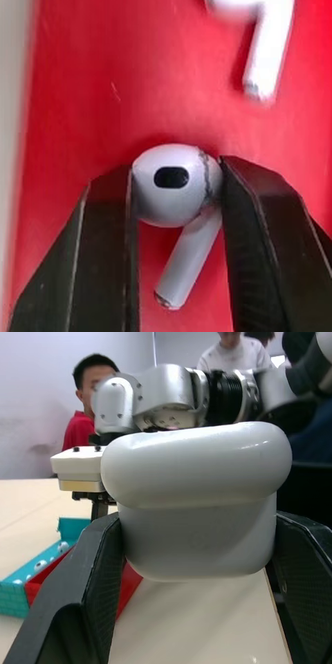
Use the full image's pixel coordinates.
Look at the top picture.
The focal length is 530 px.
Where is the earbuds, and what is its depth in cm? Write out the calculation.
Pixel: (173, 186)
Opposite edges: (170, 144), (197, 277)
Size in the image = √((197 - 170)² + (277 - 144)²) = 136 px
Real size ≈ 2.6 cm
Distance = focal length × real size / size in the image = 530 × 2.6 / 136 = 10.1 cm
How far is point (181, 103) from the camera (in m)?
0.11
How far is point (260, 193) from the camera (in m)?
0.08
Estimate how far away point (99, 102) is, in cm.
10.9
